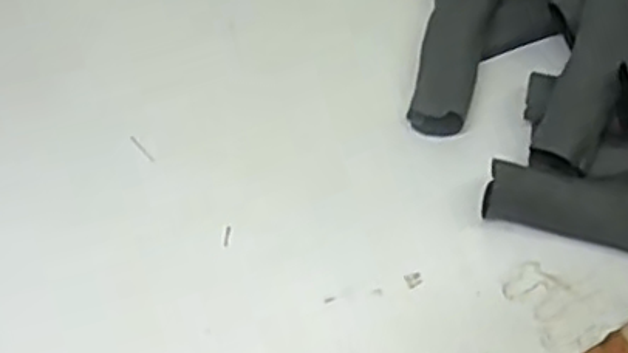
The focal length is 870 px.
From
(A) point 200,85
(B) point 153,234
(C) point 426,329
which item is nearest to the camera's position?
(C) point 426,329

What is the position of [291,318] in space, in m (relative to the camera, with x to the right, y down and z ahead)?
(-0.011, 0.071, 0.433)

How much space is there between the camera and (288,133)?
0.498m

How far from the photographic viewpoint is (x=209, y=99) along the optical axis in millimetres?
517

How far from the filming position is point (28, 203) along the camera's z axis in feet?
1.614

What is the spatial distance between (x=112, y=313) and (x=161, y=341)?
32 mm

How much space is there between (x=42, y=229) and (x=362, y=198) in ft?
0.569

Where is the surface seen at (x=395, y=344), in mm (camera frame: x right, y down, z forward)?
(40, 83, 419)

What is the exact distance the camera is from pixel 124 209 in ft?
1.586

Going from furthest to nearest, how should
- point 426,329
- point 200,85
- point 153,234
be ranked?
point 200,85 → point 153,234 → point 426,329

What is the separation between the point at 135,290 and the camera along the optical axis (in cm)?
45.4

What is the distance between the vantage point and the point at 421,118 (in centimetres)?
48.0

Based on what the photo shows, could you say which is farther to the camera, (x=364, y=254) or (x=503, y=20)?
(x=503, y=20)

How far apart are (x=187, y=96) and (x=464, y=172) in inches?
6.72

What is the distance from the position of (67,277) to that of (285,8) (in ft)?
0.697

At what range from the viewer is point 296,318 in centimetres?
43.3

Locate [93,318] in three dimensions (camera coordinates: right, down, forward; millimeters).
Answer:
(-112, 73, 448)

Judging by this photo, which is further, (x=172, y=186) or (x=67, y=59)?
(x=67, y=59)

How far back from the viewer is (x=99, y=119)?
0.520 m

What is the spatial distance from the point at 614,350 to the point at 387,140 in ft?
0.557

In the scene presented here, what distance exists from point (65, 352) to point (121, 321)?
0.030m

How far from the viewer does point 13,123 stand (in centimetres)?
52.4
